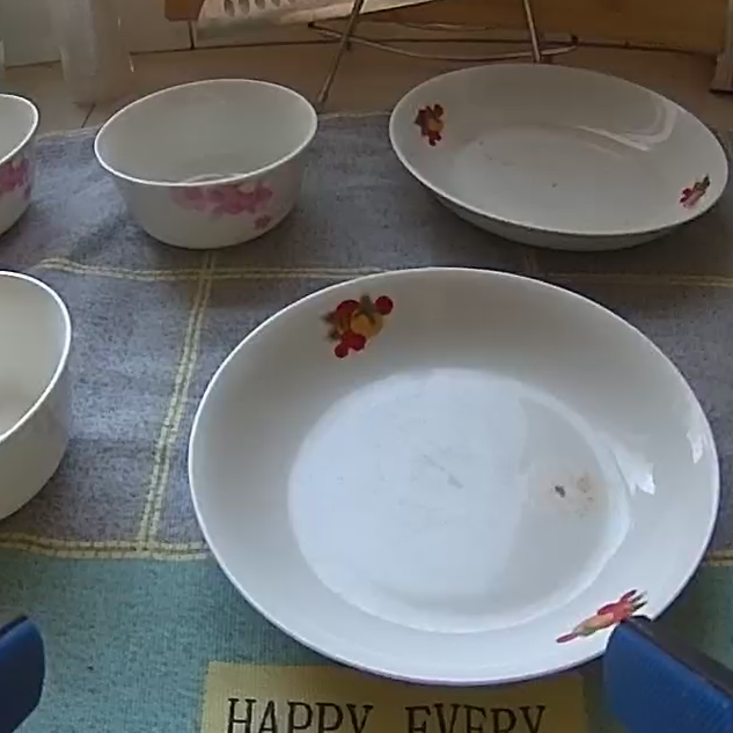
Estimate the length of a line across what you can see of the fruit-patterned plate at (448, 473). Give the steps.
True span ≈ 18.2 cm
Edge pixels: (189, 476), (718, 476)
Span in the image = 718 - 189 = 529 px
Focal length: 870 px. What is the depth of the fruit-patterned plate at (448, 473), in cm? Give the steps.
Depth = focal length * true span / span in the image = 870 * 18.2 / 529 = 29.9 cm
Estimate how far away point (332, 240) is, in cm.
42.6
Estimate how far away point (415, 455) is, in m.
0.323
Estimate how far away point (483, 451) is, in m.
0.323
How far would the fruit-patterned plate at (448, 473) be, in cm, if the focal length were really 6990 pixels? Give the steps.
Depth = focal length * true span / span in the image = 6990 * 18.2 / 529 = 240.5 cm
